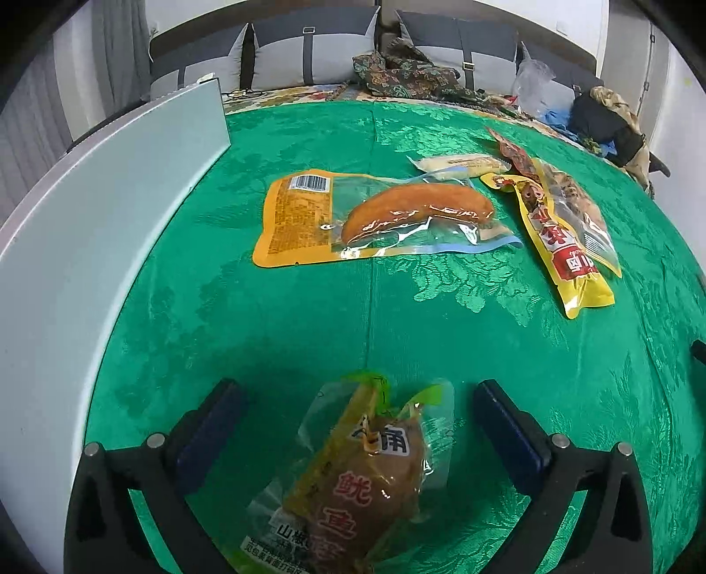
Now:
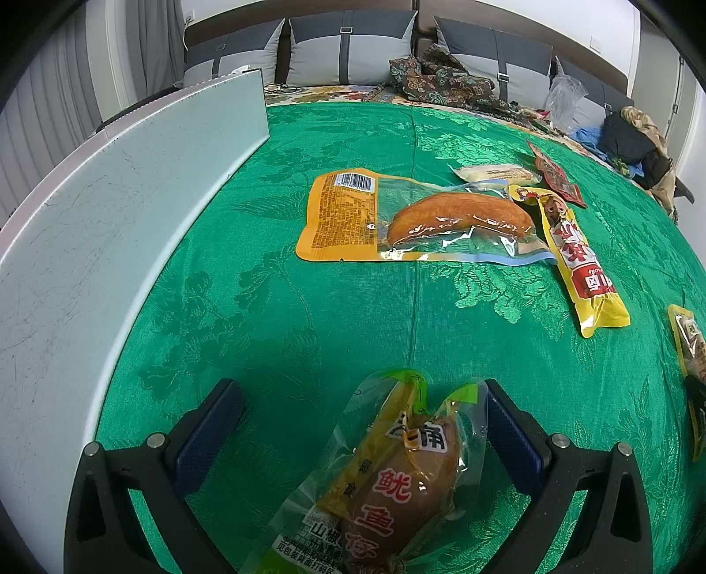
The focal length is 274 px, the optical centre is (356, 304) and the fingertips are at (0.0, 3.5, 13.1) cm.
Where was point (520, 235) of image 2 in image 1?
[481, 221]
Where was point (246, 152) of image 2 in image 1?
[208, 163]
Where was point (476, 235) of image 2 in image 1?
[434, 225]
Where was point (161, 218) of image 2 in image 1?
[126, 238]
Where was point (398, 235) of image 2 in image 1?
[352, 233]
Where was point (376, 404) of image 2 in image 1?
[339, 405]
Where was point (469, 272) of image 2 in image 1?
[428, 264]
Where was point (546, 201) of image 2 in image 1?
[522, 187]
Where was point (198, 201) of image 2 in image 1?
[161, 216]
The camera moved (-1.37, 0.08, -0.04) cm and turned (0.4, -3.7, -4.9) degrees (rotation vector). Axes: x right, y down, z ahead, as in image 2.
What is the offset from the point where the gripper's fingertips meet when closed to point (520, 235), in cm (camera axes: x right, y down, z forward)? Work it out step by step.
Same point in image 1: (481, 221)
Lens distortion: too large to triangulate
Estimated depth ≈ 16.0 cm
Right of the camera ≈ 11.3 cm
Down from the camera ≈ -4.7 cm
From the fingertips = (right, down, depth) - fingertips = (11.3, -4.7, 16.0) - (0.0, 3.5, 13.1) = (11.3, -8.2, 2.9) cm
If I closed now, would that point be between the fingertips? no
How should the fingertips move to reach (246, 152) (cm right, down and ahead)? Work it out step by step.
Same point in image 1: (208, 163)
Lens distortion: too large to triangulate
Estimated depth ≈ 24.7 cm
Right of the camera ≈ -12.0 cm
Down from the camera ≈ -16.5 cm
From the fingertips = (right, down, depth) - fingertips = (-12.0, -16.5, 24.7) - (0.0, 3.5, 13.1) = (-12.0, -20.0, 11.6) cm
If I closed now, would that point be between the fingertips? no
